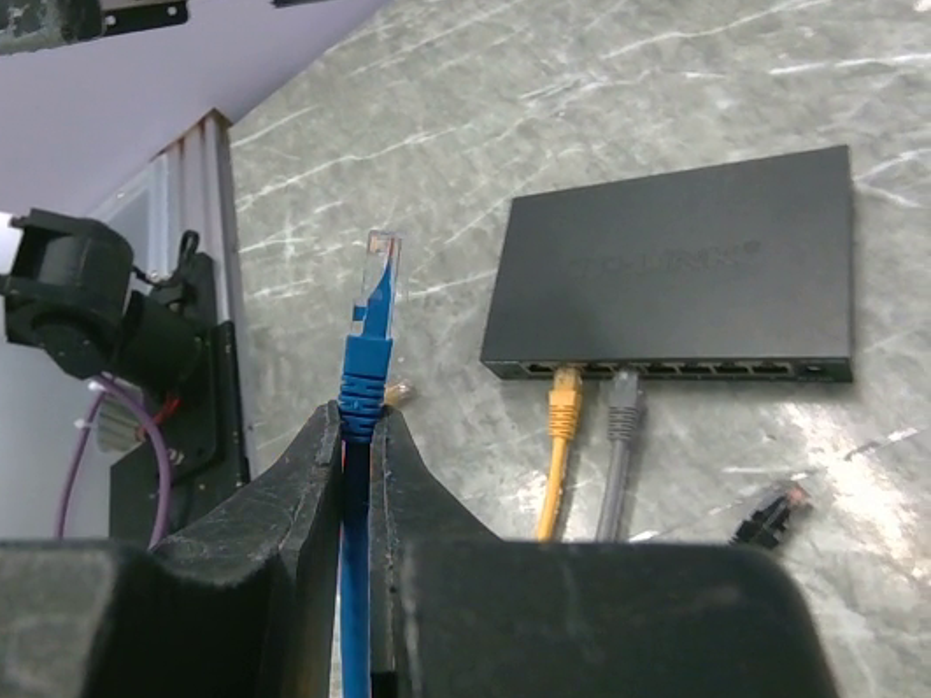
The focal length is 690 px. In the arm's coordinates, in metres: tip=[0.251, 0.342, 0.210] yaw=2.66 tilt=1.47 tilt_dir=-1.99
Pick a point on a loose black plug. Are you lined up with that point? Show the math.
Loose black plug: pixel (768, 512)
Going straight down, the gripper lands at: (633, 595)
Gap right in the image ≈ 0.059 m
Gap up in the image ≈ 0.022 m
Image right, in the arm's axes = (cos(yaw), sin(yaw)) = (cos(2.66), sin(2.66)) = (-0.886, 0.463)
Image up, in the arm's axes = (-sin(yaw), cos(yaw)) = (-0.463, -0.886)
Move = gap right × image right + gap up × image up = 0.059 × (-0.886, 0.463) + 0.022 × (-0.463, -0.886) = (-0.062, 0.008) m
New position = tip + move = (0.251, 0.342) + (-0.062, 0.008) = (0.189, 0.350) m
Length of the move = √((-0.062)² + 0.008²) = 0.063 m
Lined up (within 0.02 m)? 0.063 ≥ 0.02, so no
